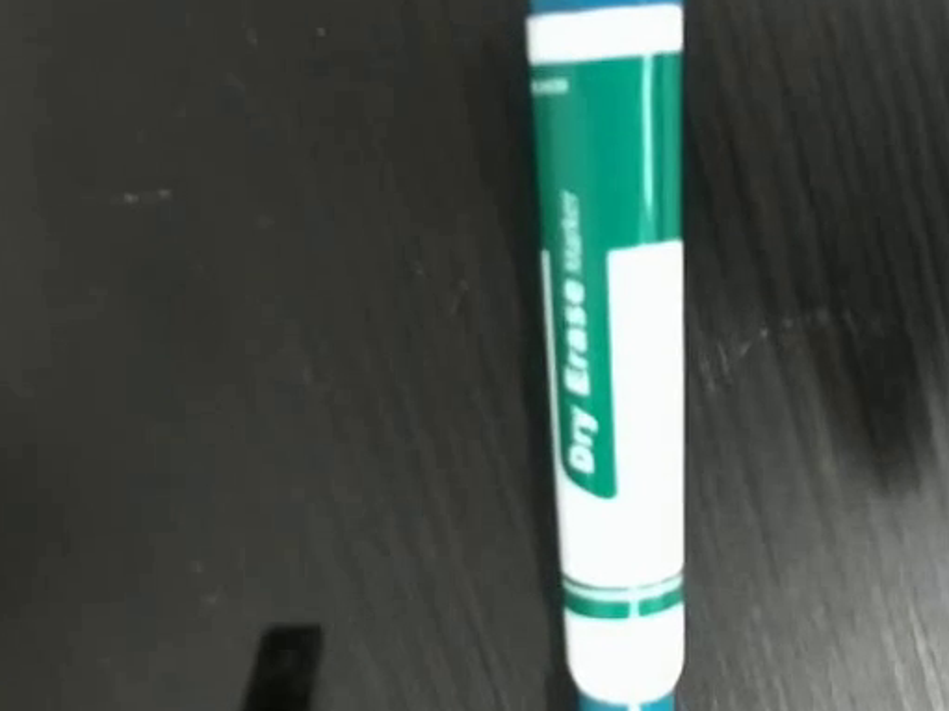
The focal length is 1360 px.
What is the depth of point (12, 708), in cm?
23.6
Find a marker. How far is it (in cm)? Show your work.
Pixel: (626, 407)
Edges: (549, 449), (685, 449)
Size in the image = 685 - 549 = 136 px
Actual size: about 1.9 cm
Distance from the camera = focal length * actual size / size in the image = 1360 * 1.9 / 136 = 19.0 cm
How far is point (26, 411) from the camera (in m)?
0.216
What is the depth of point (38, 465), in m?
0.219
